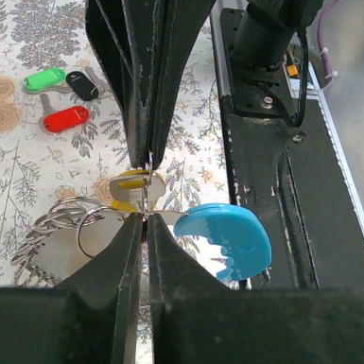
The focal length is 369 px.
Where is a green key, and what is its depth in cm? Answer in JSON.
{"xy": [44, 80], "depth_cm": 39.9}
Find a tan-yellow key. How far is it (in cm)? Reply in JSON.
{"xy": [129, 189], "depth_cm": 16.3}
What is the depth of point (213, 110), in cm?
41.1
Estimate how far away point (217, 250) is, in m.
0.318
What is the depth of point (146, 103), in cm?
14.0
